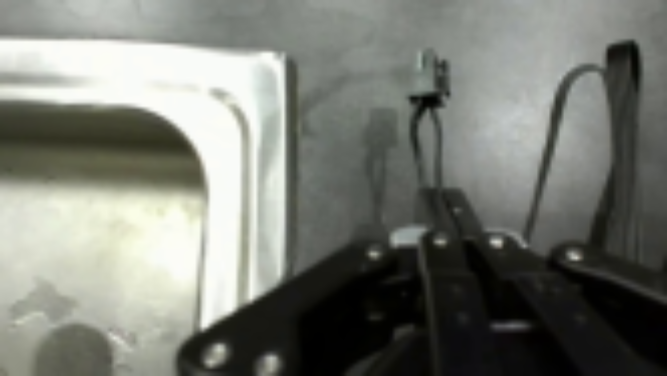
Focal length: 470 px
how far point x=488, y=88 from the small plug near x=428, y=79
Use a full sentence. The Euclidean distance from point x=488, y=88 to the small plug near x=428, y=79 measures 0.074 metres.
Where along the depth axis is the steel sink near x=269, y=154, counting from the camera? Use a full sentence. The estimated depth of the steel sink near x=269, y=154 from the camera is 0.242 metres.
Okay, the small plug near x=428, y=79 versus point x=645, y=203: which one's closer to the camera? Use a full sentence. The nearer to the camera, of the small plug near x=428, y=79 and point x=645, y=203, is the small plug near x=428, y=79.
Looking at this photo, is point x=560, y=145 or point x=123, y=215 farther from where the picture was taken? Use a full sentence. Comparing point x=123, y=215 and point x=560, y=145, the more distant object is point x=123, y=215.
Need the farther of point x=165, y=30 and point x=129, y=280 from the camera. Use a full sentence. Of point x=165, y=30 and point x=129, y=280, the more distant from the viewpoint is point x=129, y=280.
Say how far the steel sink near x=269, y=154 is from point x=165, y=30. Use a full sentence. The distance from the steel sink near x=269, y=154 to point x=165, y=30 is 0.090 metres.
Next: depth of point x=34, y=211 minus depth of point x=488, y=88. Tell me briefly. The extra depth of point x=34, y=211 over point x=488, y=88 is 0.155 metres.
